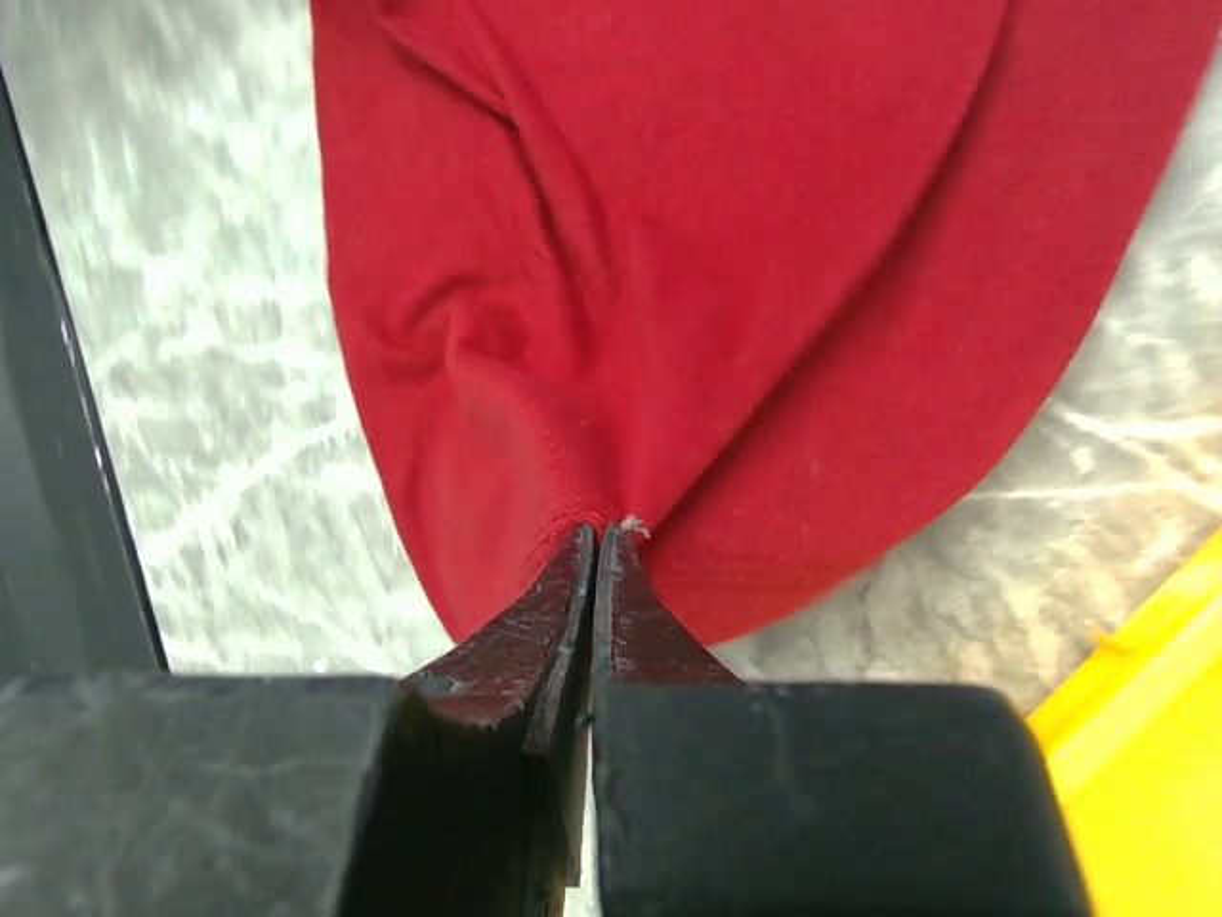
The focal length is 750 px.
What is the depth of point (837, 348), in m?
0.273
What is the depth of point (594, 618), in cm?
10.1
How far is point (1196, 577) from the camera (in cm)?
23.7
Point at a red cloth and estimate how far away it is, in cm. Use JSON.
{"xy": [739, 276], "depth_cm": 27.9}
